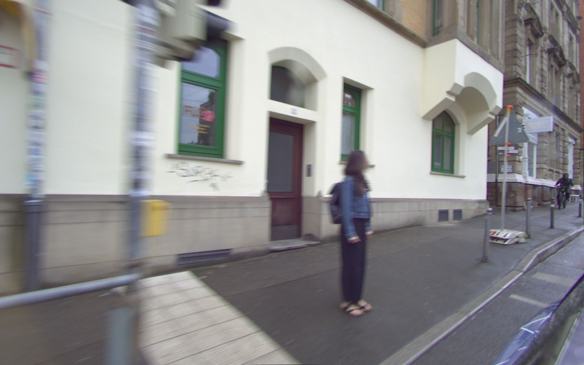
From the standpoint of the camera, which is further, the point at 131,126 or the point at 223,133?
the point at 223,133

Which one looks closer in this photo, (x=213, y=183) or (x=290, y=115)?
(x=213, y=183)

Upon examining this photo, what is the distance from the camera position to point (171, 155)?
4.09 meters

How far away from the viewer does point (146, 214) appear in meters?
3.88

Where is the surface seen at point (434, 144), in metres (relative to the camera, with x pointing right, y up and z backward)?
(4.54, 1.04, -9.36)

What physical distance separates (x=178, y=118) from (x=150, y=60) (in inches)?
116

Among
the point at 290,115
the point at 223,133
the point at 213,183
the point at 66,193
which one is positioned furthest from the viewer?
the point at 290,115

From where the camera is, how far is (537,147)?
15844 mm

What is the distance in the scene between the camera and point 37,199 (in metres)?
3.21

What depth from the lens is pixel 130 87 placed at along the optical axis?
3.85 meters

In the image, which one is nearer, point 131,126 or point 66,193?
point 66,193

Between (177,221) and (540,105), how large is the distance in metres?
18.3

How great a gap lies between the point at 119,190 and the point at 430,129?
792 centimetres

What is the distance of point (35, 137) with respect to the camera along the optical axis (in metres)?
3.16

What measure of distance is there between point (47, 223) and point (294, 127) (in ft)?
13.9

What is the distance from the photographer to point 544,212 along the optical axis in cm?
1240

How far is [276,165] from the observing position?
7.43 metres

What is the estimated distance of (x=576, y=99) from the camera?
69.5 feet

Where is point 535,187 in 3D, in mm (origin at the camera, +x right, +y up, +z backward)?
(11774, -369, -14395)

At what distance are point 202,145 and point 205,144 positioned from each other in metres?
0.06

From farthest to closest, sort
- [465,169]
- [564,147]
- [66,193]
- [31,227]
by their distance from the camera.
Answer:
1. [564,147]
2. [465,169]
3. [66,193]
4. [31,227]

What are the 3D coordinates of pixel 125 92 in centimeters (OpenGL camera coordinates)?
(-205, 105, -381)

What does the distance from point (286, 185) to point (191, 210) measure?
10.4ft
